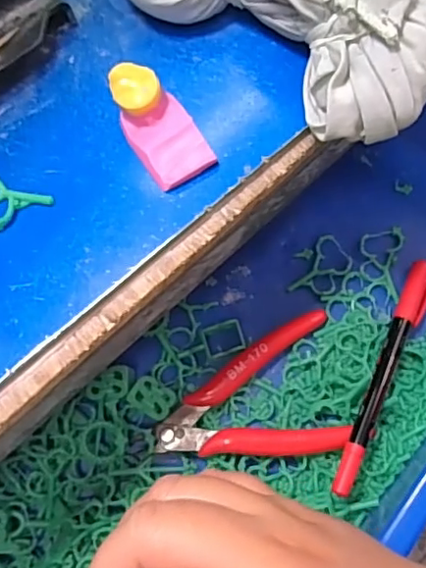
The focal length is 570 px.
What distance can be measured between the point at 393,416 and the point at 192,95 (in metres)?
0.20

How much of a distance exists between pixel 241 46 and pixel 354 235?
147 mm

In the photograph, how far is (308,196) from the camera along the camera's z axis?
35.6 cm

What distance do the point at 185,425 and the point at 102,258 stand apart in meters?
0.14

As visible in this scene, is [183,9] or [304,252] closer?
[183,9]

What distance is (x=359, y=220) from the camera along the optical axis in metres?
0.34

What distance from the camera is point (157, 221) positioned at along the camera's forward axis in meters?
0.21

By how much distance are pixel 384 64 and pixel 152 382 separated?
0.655 ft

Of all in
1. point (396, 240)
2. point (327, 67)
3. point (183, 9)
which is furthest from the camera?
point (396, 240)

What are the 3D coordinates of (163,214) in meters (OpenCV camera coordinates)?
(-0.018, -0.026, 0.215)

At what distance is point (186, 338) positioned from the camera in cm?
33.4

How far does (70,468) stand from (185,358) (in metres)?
0.08

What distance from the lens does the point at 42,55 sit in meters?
0.24

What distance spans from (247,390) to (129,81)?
183mm

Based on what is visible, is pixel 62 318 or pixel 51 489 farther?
pixel 51 489

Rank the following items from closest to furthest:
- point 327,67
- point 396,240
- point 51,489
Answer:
point 327,67, point 51,489, point 396,240

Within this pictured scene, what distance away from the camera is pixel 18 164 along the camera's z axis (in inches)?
8.95

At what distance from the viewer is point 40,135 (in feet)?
0.76

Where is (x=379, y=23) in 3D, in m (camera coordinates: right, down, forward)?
(0.057, -0.089, 0.191)

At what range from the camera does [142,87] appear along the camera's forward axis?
0.21 meters

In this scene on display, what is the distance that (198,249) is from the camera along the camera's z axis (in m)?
0.21

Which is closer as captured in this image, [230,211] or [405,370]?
[230,211]

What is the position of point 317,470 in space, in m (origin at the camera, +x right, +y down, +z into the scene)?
(0.057, 0.101, 0.311)
